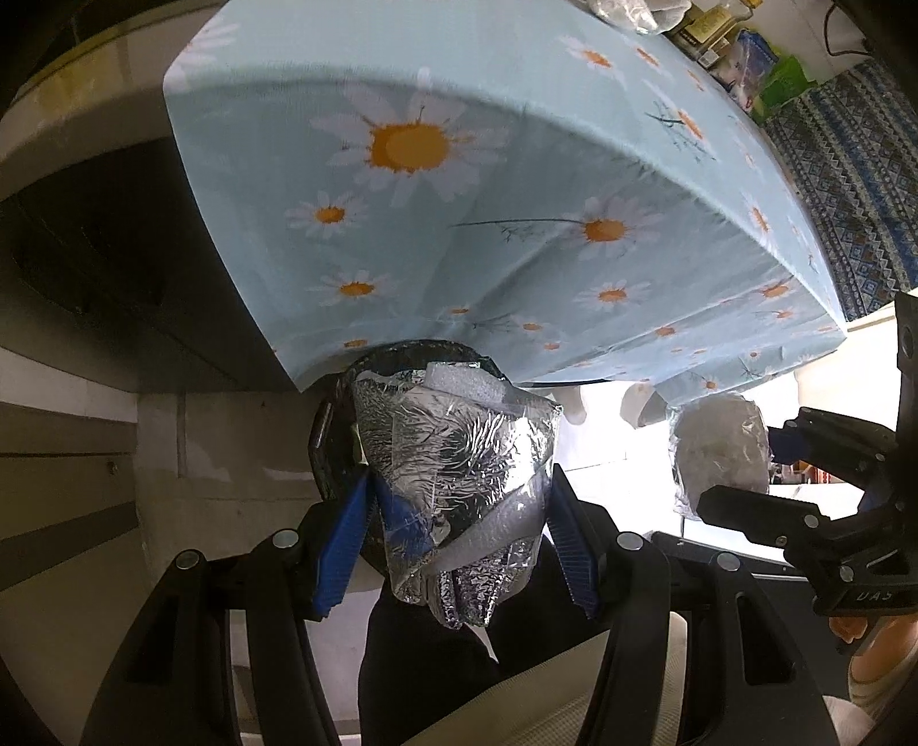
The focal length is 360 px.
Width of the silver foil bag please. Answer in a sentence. It measures about 2 inches.
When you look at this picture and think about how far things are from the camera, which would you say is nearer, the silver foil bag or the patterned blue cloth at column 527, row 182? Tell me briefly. Looks like the silver foil bag.
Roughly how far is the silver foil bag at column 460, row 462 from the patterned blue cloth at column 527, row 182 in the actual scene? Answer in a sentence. The distance is about 4 inches.
